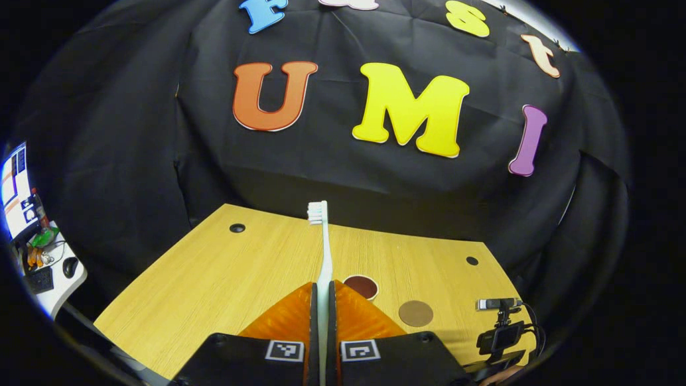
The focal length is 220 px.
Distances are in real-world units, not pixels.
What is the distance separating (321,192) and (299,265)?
0.29m

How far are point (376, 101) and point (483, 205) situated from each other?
548 millimetres

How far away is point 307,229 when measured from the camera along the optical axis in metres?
0.67

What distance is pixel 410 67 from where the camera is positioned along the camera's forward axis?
0.53 m

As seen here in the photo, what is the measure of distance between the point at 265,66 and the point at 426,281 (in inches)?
35.55

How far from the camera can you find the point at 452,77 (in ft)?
1.69

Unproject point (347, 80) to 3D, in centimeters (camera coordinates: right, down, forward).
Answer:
(2.0, -39.3, 56.9)

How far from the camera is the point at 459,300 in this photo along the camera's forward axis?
42.5cm

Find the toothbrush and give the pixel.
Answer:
(326,265)

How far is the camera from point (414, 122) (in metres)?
0.58

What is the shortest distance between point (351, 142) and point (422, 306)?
1.794ft

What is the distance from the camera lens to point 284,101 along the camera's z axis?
602mm

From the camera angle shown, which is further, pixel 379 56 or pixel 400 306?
pixel 379 56

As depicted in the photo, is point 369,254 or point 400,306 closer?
point 400,306

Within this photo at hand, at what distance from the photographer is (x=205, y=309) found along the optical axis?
0.978 feet

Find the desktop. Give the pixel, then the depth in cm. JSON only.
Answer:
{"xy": [202, 286], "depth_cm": 35.0}

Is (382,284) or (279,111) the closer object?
(382,284)

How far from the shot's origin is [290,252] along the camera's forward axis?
0.55 m

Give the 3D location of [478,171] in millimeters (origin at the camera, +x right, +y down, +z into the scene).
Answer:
(449, -83, 598)
